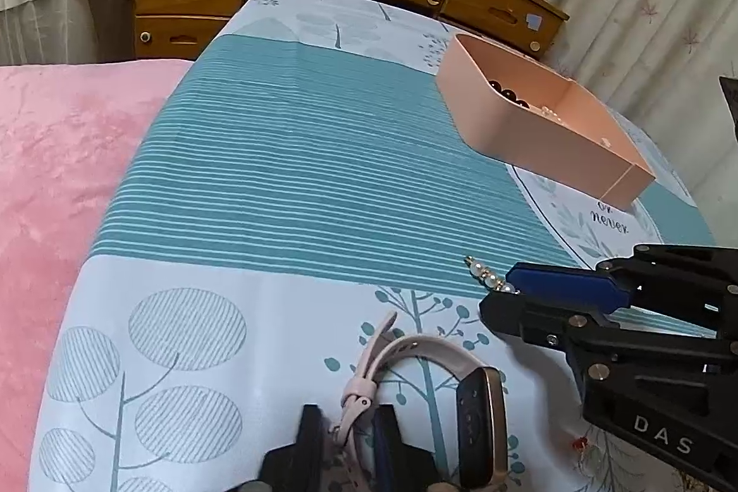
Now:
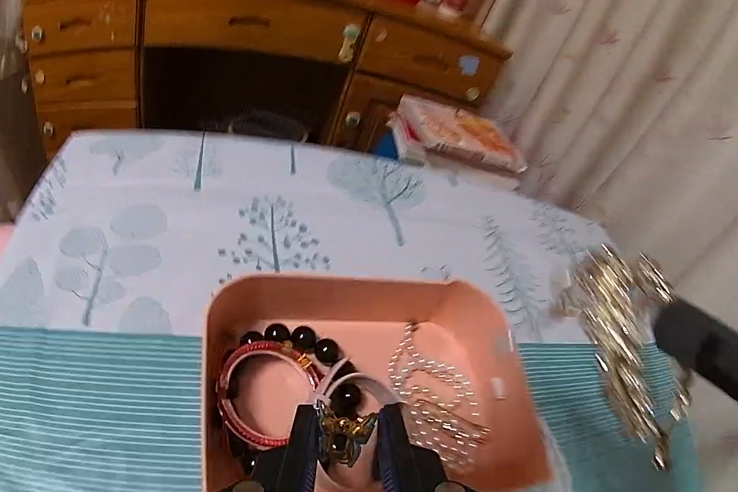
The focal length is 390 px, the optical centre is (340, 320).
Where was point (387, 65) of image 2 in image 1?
[467, 13]
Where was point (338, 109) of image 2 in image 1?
hidden
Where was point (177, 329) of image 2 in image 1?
[407, 64]
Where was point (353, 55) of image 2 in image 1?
[440, 1]
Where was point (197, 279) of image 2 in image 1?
[410, 51]
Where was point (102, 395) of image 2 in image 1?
[363, 74]
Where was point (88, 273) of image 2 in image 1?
[327, 30]
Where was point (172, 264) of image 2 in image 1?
[389, 41]
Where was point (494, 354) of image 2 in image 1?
[600, 126]
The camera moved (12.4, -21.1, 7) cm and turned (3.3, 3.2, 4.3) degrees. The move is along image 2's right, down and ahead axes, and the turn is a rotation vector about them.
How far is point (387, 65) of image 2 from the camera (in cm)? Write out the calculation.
Match in image 1: (467, 13)
Lens distortion: too large to triangulate
Depth ≈ 74.2 cm
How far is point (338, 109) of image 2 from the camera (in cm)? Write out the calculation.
Match in image 1: hidden, so can't triangulate
Depth ≈ 85.2 cm
